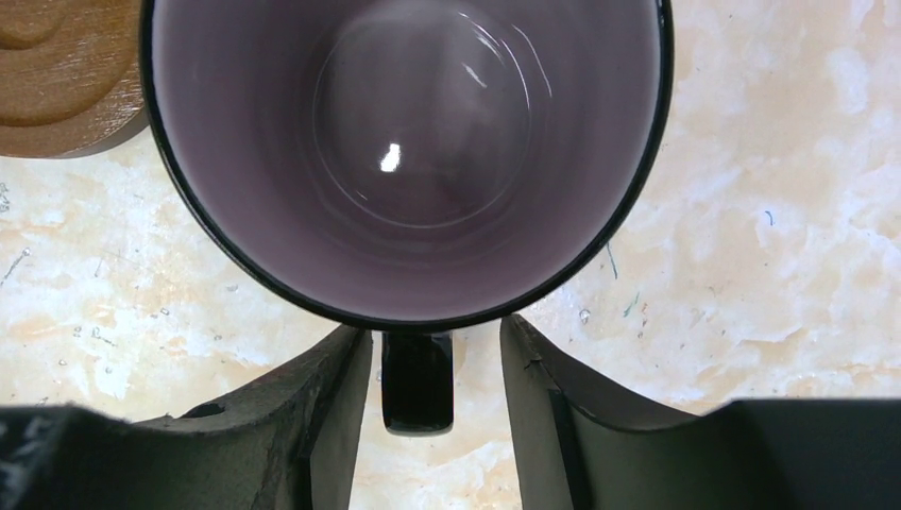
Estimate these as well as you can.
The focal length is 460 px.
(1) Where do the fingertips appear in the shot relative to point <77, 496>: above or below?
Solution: above
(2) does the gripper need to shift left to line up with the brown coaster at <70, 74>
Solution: yep
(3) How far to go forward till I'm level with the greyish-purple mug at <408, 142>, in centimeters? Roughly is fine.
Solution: 5 cm
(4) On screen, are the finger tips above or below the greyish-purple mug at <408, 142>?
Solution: below
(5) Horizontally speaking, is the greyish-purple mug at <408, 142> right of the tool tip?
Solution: nope
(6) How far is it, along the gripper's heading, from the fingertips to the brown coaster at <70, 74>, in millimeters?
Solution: 63 mm
